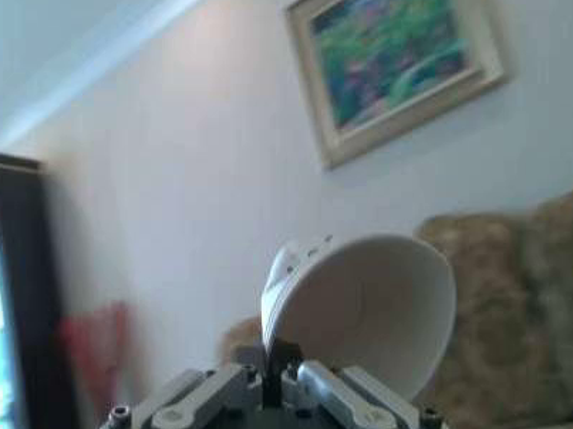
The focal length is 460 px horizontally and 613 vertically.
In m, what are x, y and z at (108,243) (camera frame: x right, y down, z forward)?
(-1.067, 0.130, 2.670)

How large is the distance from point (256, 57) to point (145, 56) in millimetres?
727

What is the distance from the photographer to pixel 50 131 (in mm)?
2905

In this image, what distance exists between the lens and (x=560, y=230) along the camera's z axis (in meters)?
1.62

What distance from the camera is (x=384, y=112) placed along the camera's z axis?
7.026 ft

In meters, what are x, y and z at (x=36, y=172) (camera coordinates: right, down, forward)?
(-1.621, -0.204, 2.823)

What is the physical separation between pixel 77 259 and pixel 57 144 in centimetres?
60.1

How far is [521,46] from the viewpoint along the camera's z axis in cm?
196.4

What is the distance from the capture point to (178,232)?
249.7cm

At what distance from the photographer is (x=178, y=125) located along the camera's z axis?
8.301ft

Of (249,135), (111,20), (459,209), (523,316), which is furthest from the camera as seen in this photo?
(111,20)

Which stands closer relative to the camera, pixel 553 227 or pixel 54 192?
pixel 553 227

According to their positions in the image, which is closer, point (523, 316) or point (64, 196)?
point (523, 316)

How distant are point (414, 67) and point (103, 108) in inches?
71.20

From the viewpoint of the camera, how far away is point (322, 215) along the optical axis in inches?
87.22

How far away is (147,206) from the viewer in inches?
101.66

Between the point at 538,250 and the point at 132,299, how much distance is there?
198.3cm

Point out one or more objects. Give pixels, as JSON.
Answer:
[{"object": "white paper cup", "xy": [359, 313]}]
